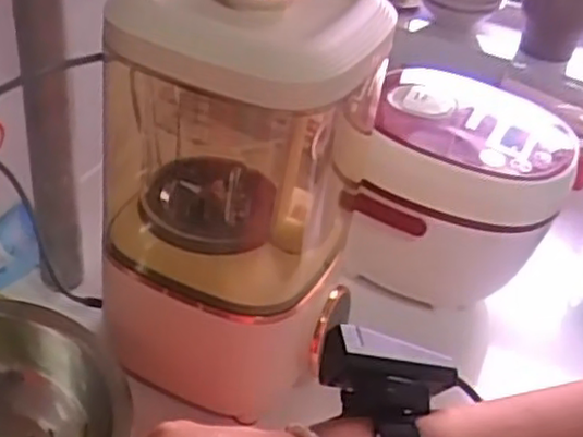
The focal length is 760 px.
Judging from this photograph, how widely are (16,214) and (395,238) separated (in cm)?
44.3

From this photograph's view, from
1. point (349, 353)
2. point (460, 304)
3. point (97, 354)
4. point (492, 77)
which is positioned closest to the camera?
point (349, 353)

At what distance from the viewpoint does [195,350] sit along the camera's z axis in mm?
746

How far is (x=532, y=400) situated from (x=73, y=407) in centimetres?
42.9

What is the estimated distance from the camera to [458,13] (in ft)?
4.558

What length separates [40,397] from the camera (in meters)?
0.706

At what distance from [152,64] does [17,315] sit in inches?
12.19

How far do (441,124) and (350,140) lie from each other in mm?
137

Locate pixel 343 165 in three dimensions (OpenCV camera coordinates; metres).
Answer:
(0.053, -0.055, 0.807)

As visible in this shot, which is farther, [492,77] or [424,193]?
[492,77]

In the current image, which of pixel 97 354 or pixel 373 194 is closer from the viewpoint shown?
pixel 97 354

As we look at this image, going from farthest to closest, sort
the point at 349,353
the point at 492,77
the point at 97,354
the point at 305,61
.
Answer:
1. the point at 492,77
2. the point at 97,354
3. the point at 305,61
4. the point at 349,353

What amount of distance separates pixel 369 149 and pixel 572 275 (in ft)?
2.494

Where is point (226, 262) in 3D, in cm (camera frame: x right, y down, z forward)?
(-6.0, 4.0, 68.8)

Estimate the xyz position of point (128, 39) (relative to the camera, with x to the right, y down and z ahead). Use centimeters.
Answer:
(-11.8, -12.8, 54.6)

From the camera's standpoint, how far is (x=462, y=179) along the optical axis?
78.9cm

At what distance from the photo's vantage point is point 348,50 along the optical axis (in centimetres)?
57.1

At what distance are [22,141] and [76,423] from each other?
27.3 centimetres

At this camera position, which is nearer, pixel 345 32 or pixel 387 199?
pixel 345 32

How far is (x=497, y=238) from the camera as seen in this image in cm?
82.5

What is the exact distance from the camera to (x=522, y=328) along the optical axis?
1457 millimetres

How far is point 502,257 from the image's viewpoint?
851mm

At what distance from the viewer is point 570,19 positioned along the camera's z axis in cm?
132.6
